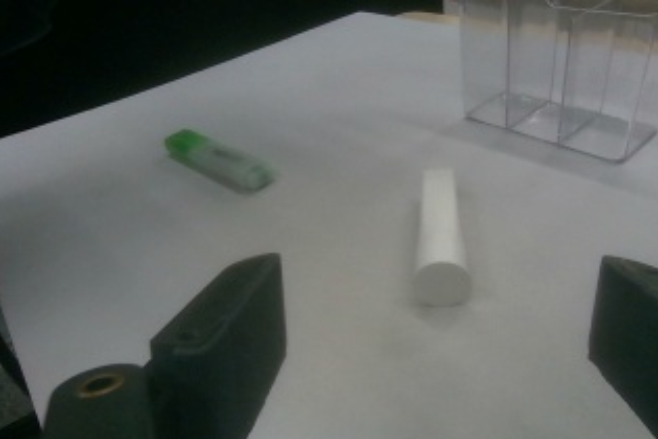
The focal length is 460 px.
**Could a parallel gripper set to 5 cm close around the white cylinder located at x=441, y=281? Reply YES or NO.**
YES

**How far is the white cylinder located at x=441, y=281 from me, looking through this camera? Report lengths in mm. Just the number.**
202

